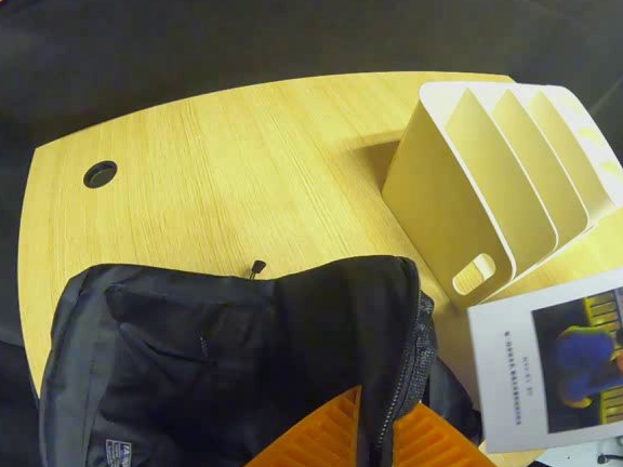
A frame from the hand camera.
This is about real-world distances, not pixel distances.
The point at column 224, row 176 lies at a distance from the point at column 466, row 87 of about 33.9 centimeters.
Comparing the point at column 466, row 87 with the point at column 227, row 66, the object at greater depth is the point at column 227, row 66.
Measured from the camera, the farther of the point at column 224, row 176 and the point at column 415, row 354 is the point at column 224, row 176.
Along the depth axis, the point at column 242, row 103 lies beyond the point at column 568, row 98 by 15.7 centimeters.
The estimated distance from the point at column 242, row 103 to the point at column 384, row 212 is 33.0 centimeters.
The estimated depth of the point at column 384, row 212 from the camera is 46.5 centimeters.
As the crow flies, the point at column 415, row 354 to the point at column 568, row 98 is 54.6 centimeters.
